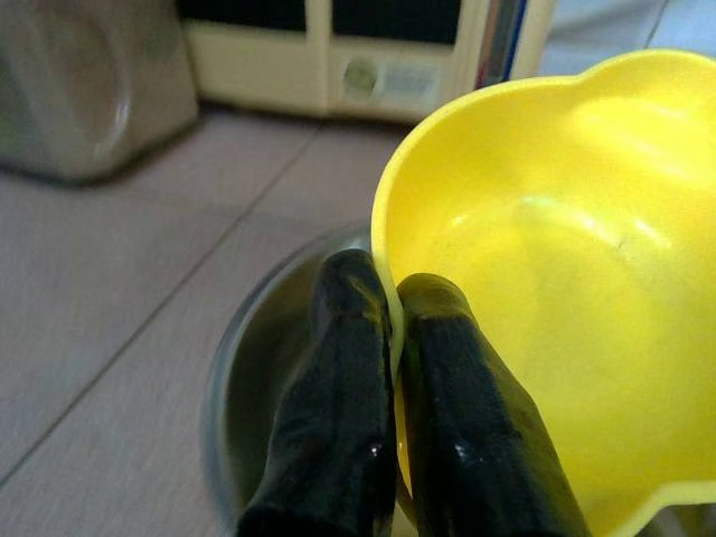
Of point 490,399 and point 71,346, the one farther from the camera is point 71,346.
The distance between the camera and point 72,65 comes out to 21.5 cm.
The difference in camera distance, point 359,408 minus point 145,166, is -23.4 cm.
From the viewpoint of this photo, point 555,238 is 14.7 cm away.
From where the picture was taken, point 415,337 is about 7.3 cm away.
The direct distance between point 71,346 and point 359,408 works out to 17.6 cm.
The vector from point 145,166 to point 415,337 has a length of 27.5 cm.
